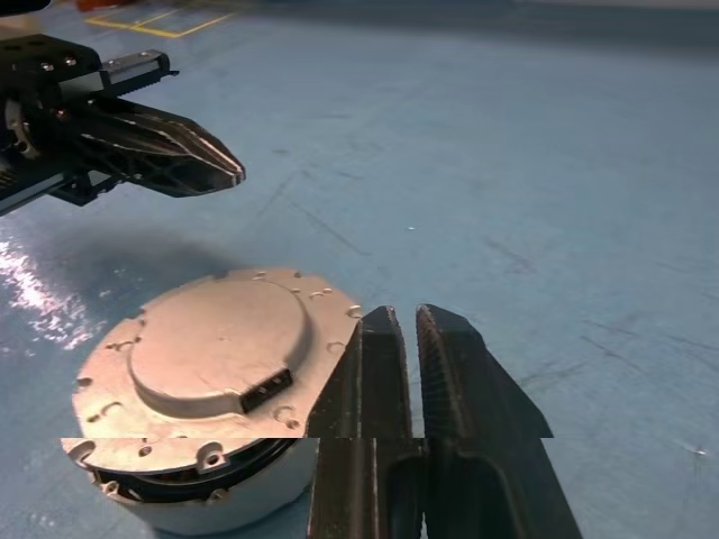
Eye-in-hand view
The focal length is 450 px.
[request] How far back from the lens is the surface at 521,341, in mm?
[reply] I'd say 192 millimetres.
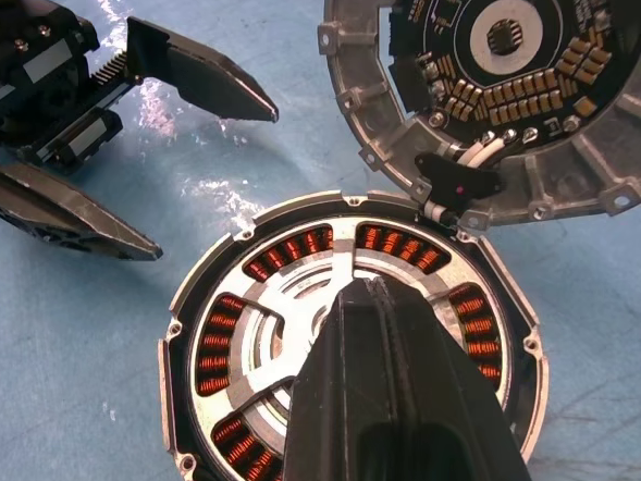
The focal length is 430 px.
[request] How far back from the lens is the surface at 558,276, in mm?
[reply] I'd say 146 millimetres.
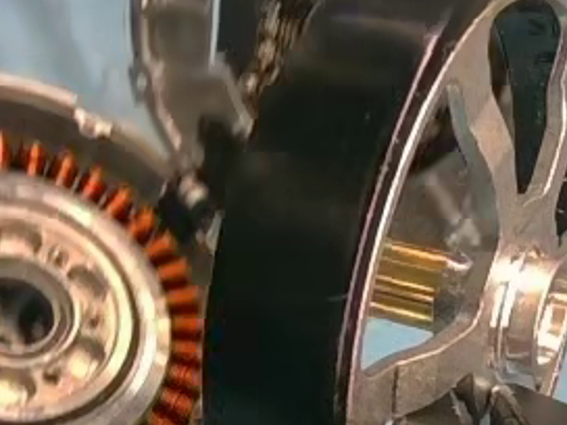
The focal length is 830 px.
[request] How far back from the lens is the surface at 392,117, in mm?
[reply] I'd say 81 millimetres.
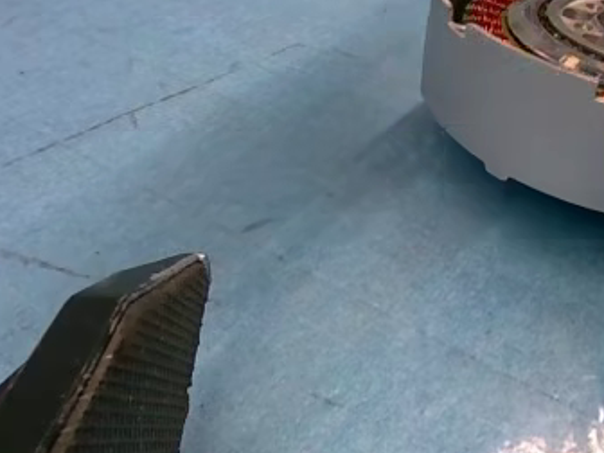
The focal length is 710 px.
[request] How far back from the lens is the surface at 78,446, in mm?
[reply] I'd say 66 millimetres.
